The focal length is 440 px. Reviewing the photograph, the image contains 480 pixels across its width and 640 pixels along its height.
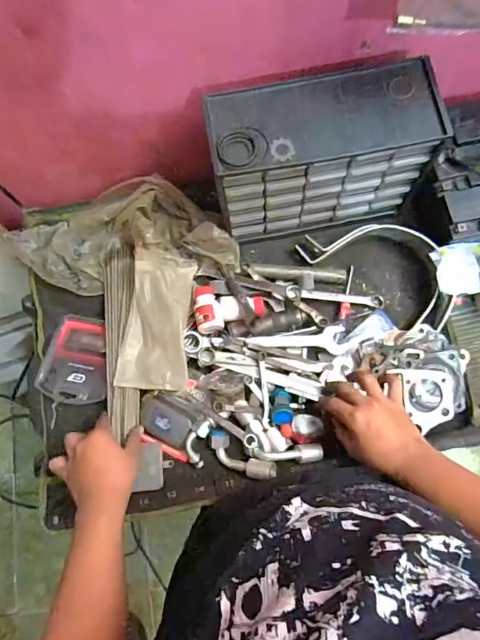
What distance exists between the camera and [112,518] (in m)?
0.498

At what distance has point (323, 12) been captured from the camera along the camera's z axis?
51.8 cm

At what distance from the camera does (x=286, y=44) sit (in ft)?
1.809

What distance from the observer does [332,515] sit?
35.3 cm

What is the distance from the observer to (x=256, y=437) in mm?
629

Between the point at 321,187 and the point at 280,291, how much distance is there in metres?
0.162

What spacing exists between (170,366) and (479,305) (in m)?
0.486

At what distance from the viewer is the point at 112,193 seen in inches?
27.91

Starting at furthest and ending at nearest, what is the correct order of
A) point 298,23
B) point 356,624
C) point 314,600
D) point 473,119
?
point 473,119 > point 298,23 > point 314,600 > point 356,624

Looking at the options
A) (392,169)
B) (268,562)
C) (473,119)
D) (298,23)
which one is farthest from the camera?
(473,119)

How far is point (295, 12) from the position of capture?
20.33 inches

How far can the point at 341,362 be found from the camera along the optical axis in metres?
0.663

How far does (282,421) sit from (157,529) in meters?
0.887

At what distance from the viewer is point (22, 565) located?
4.376 feet

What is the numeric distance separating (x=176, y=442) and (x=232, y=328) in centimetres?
18.7

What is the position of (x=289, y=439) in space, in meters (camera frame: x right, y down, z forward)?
(0.072, 0.175, 0.643)

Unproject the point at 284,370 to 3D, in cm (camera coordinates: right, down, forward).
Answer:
(6.7, 7.5, 65.8)

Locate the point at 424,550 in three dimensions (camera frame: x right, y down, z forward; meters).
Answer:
(0.125, 0.157, 0.299)

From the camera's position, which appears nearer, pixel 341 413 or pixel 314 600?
pixel 314 600

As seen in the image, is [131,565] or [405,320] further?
[131,565]

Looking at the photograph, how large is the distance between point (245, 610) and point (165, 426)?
1.214ft

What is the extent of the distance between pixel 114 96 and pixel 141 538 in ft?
3.930
